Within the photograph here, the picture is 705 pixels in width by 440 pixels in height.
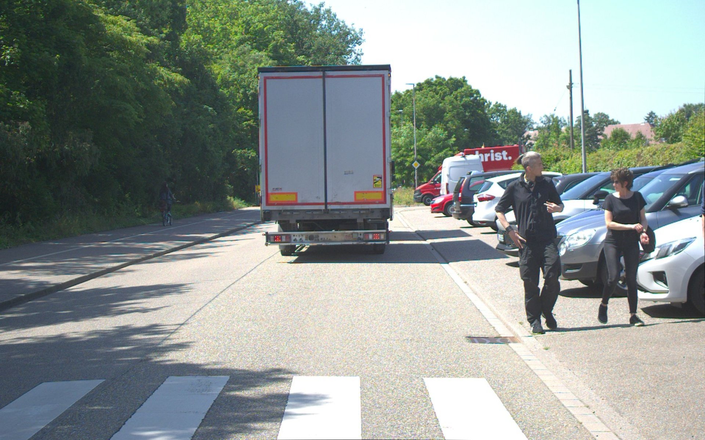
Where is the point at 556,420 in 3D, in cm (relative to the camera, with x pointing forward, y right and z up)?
(842, 138, -136)

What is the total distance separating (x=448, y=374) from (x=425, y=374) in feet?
0.83

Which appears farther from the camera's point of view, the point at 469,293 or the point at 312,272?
the point at 312,272

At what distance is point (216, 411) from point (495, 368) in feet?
10.5

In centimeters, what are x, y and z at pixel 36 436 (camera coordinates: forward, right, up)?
(786, -196, -137)

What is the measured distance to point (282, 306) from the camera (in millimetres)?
15918

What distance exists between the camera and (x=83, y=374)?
415 inches

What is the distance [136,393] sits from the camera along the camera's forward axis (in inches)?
369

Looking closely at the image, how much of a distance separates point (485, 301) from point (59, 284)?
7.79 metres

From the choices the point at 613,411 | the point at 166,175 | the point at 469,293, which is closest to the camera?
the point at 613,411

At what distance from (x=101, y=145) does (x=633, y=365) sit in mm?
34947

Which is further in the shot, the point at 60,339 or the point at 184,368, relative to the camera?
the point at 60,339

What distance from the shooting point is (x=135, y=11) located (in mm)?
57779

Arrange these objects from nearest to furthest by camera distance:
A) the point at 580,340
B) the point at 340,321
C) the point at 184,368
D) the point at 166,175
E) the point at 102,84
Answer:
the point at 184,368 < the point at 580,340 < the point at 340,321 < the point at 102,84 < the point at 166,175

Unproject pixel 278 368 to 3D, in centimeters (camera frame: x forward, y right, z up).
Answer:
(1066, -61, -129)

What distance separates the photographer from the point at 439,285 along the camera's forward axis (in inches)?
755

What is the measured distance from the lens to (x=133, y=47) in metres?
52.0

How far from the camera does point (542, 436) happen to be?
783cm

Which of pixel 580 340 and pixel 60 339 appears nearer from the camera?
pixel 580 340

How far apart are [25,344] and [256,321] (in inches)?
101

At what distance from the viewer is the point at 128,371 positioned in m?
10.5

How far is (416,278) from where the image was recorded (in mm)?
20596

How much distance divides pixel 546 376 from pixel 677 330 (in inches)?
99.8
